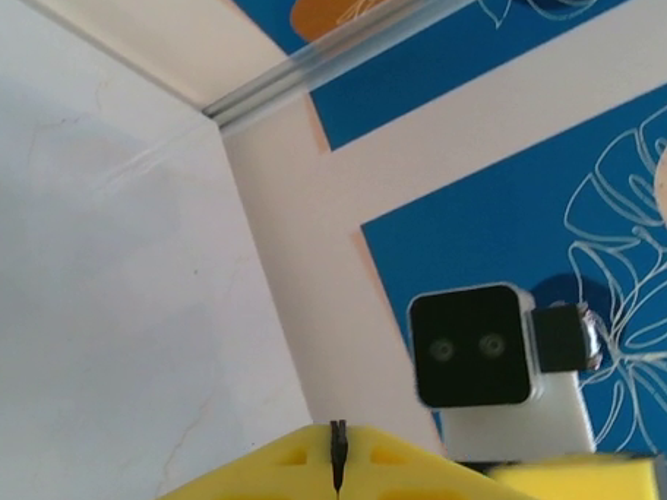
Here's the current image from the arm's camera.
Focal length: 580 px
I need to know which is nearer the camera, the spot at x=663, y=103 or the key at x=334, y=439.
the key at x=334, y=439
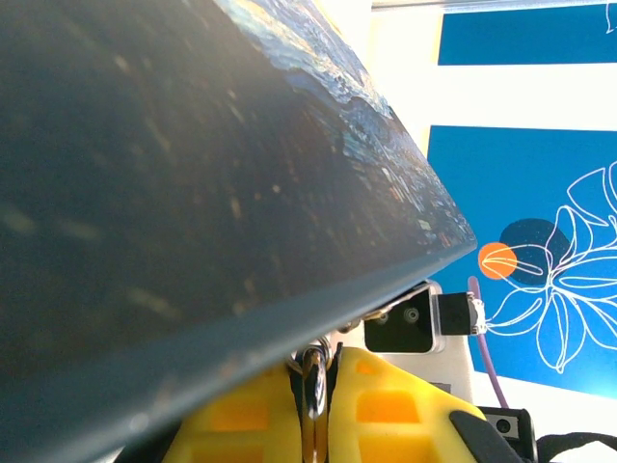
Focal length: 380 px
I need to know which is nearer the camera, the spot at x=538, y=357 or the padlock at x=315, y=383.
the padlock at x=315, y=383
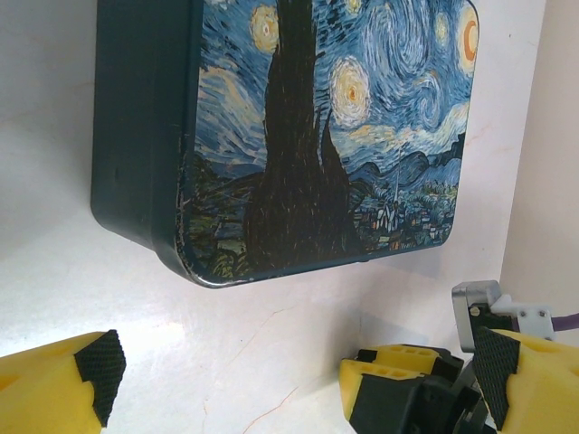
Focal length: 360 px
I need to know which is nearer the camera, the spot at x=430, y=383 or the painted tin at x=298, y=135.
the painted tin at x=298, y=135
